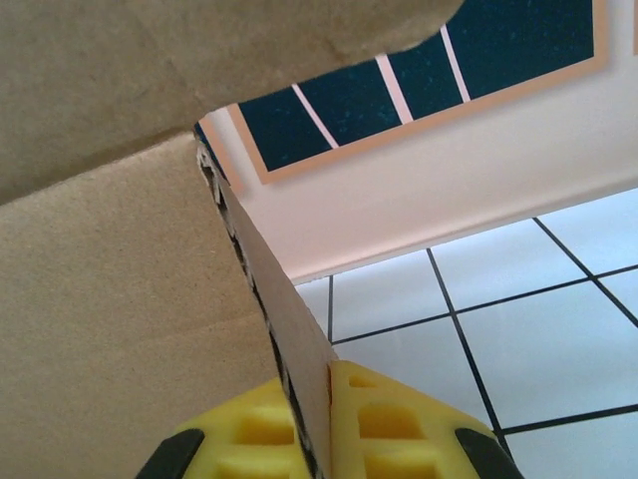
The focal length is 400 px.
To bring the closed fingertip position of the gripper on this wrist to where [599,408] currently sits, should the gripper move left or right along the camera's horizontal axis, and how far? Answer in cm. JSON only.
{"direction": "right", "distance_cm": 14.5}

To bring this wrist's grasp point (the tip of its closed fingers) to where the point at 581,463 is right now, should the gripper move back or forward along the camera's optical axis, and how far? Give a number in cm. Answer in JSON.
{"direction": "forward", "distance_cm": 9.4}

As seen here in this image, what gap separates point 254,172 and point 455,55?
0.213 m

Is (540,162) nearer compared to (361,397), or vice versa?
(361,397)

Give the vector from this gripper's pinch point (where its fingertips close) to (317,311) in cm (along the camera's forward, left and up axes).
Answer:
(26.9, 0.3, -2.8)

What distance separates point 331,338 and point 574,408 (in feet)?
0.560

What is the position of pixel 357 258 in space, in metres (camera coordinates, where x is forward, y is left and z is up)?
(0.422, -0.041, -0.016)

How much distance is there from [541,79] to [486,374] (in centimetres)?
26.4

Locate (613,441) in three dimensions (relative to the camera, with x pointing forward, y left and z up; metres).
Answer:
(0.190, -0.143, -0.096)

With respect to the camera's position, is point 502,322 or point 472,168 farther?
point 472,168

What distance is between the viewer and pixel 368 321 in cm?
32.6

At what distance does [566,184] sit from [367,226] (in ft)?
0.656

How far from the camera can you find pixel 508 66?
34.0 cm

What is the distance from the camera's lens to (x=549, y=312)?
10.50 inches

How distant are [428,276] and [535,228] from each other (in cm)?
10.6

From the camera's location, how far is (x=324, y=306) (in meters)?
0.365

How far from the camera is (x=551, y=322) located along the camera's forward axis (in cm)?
25.9

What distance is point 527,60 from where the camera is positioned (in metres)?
0.338

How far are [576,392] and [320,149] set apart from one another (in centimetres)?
28.0

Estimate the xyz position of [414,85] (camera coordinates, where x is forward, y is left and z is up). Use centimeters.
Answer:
(35.2, -8.6, 14.2)

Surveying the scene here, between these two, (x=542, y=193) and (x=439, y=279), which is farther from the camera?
(x=542, y=193)

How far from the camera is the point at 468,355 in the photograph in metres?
0.262

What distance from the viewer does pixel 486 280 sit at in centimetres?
31.5

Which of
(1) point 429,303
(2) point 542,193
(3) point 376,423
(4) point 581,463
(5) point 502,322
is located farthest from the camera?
(2) point 542,193

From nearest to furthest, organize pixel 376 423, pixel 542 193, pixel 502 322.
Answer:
pixel 376 423 → pixel 502 322 → pixel 542 193

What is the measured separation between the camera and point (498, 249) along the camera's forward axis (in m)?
0.342

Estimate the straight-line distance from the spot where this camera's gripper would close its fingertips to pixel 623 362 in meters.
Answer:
0.215
